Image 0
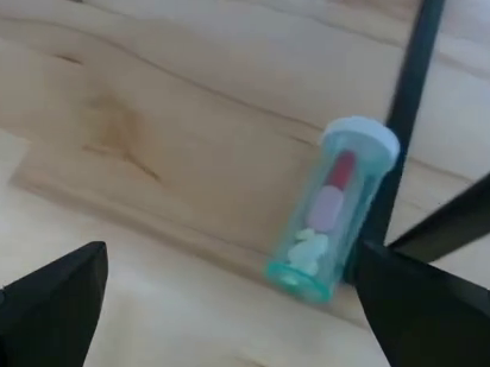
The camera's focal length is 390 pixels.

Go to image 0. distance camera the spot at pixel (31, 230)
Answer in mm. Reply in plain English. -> Somewhere near 133 millimetres.
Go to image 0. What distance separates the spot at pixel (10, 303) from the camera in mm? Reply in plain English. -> Looks like 63 millimetres.
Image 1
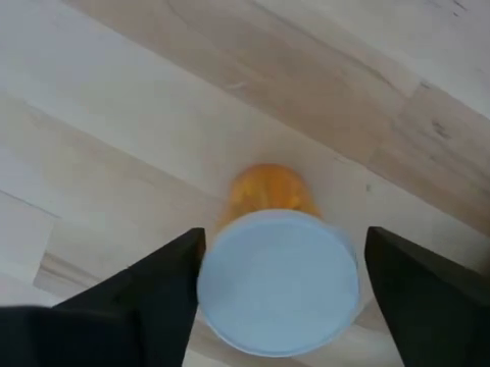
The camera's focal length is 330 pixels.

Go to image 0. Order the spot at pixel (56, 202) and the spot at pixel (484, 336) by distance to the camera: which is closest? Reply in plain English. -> Closer: the spot at pixel (484, 336)
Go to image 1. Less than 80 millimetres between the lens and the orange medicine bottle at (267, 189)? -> No
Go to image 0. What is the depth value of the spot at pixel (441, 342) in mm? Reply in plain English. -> Approximately 78 millimetres.
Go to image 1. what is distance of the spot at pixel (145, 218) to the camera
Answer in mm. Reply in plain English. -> Roughly 155 millimetres from the viewpoint.
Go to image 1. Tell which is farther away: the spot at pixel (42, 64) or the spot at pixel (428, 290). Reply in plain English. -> The spot at pixel (42, 64) is further away.
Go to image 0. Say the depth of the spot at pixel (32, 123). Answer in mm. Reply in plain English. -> It's roughly 153 millimetres from the lens.
